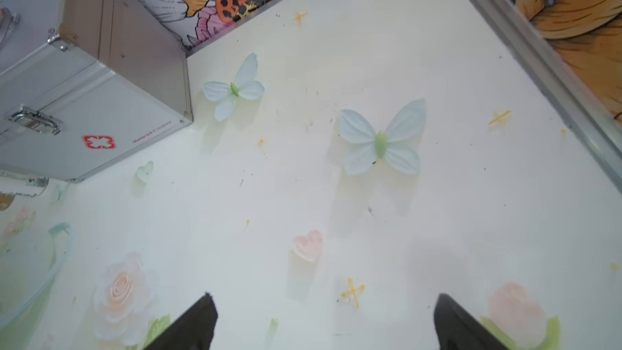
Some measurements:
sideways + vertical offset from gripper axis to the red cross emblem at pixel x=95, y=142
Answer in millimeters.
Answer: Left by 343 mm, down by 28 mm
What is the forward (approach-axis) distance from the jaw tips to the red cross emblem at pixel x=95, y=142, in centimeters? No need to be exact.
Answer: About 26 cm
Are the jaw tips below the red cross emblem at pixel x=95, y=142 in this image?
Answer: Yes
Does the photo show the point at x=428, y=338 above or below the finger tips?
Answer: Below
